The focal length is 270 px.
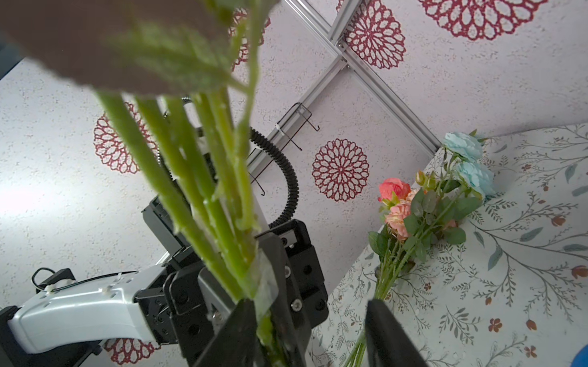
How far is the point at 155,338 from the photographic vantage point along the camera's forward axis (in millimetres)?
300

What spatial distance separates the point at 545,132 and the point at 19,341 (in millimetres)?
809

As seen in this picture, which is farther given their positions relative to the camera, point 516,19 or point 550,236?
point 516,19

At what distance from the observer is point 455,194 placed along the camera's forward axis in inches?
18.87

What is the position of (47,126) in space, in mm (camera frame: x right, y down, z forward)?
(-587, -129, 672)

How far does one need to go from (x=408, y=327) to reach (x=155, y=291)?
1.206 ft

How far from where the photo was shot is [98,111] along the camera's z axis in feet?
2.248

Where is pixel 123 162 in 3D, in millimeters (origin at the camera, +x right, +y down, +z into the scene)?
(-423, -51, 697)

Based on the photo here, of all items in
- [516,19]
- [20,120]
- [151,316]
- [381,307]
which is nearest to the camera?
[381,307]

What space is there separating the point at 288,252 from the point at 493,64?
50.9 centimetres

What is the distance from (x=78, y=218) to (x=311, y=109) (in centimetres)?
63.4

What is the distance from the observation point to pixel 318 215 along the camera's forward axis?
77.2 cm

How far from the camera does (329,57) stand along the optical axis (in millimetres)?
747

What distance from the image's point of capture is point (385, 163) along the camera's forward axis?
787 mm

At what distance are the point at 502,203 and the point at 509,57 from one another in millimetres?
233

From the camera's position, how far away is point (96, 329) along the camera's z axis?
0.334 metres

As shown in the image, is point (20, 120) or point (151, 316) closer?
point (151, 316)

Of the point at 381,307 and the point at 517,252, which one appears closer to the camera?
the point at 381,307

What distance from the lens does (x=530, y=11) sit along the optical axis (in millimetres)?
350

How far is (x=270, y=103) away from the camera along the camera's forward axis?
2.425 feet

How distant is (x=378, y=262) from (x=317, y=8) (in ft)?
2.058

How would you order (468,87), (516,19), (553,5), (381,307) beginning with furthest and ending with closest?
1. (468,87)
2. (516,19)
3. (553,5)
4. (381,307)

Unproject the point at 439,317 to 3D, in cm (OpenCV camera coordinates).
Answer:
(21.4, 18.1, 39.3)
